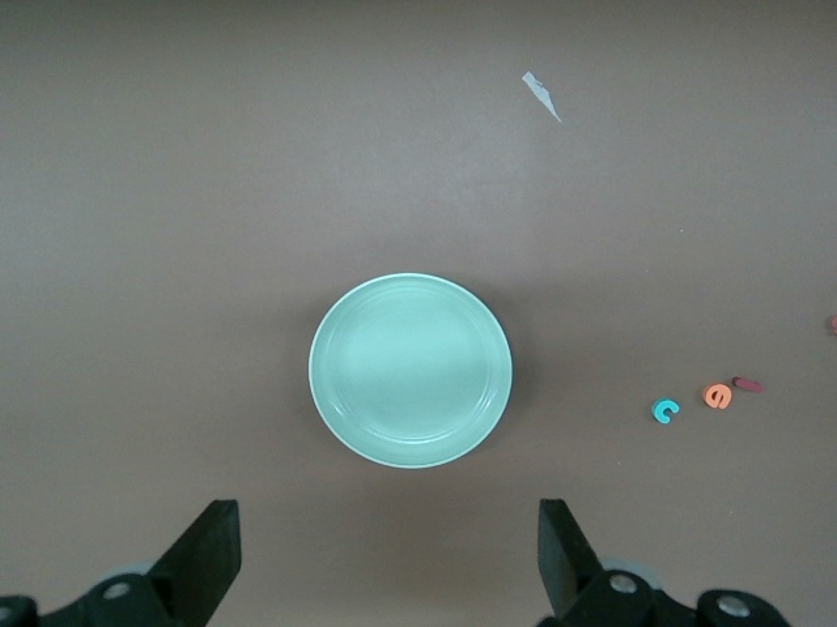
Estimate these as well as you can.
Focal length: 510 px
The green plate near (411, 359) less wide than 10 inches? (Y/N) Answer: Y
